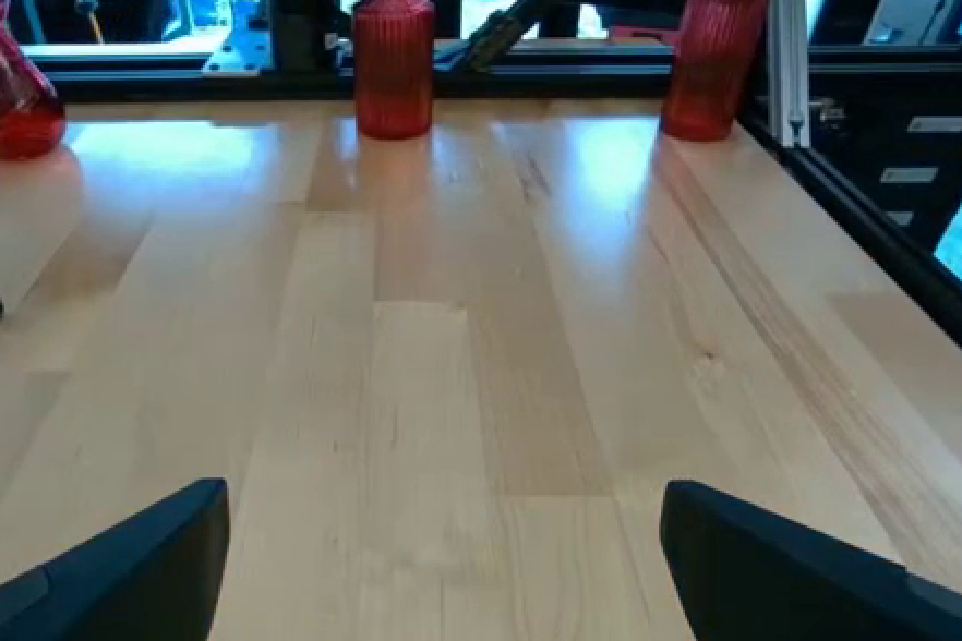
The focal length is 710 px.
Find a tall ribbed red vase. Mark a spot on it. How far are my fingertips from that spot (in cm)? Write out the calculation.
Where the fingertips would meet: pixel (443, 507), depth ≈ 11.0 cm
Tall ribbed red vase: pixel (707, 40), depth ≈ 48.6 cm
Ahead = object depth - fingertip depth = 48.6 - 11.0 = 37.6 cm
Right of the fingertips ≈ 21.9 cm
Down from the fingertips ≈ -25.8 cm
Straight-line distance = sqrt(ahead^2 + right^2 + down^2) = sqrt(37.6^2 + 21.9^2 + (-25.8)^2) = 50.6 cm
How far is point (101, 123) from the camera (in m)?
0.56
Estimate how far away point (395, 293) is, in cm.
37.1
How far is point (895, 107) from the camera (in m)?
0.58
